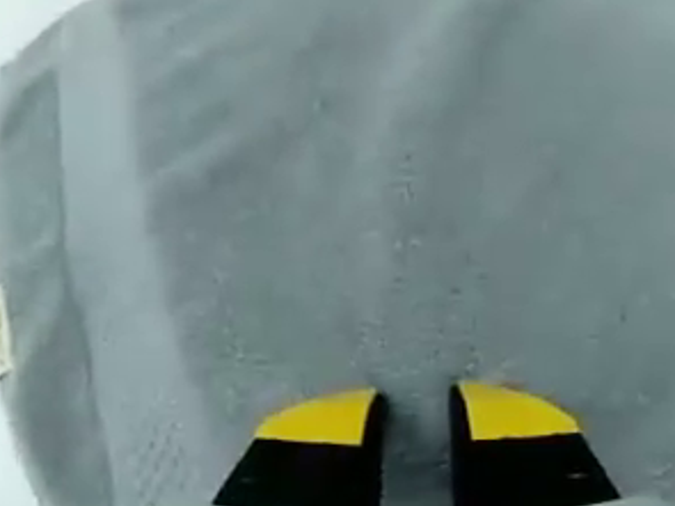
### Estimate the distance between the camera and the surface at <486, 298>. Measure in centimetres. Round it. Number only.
13

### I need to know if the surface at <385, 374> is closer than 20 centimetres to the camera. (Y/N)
Y

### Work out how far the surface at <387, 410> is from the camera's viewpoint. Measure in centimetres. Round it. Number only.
13

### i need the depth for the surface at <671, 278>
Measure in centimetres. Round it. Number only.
12

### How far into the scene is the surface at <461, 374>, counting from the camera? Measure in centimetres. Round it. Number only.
13

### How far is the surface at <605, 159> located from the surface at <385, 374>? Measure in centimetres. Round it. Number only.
9

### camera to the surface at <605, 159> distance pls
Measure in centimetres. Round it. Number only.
13

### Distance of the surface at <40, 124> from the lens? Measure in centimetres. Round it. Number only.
21

